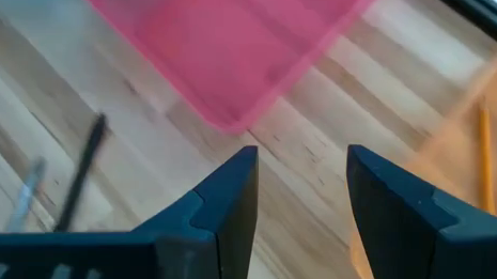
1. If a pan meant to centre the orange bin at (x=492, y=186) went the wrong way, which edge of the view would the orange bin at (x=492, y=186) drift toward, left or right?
right
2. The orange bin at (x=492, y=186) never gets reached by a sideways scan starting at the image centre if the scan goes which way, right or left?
left
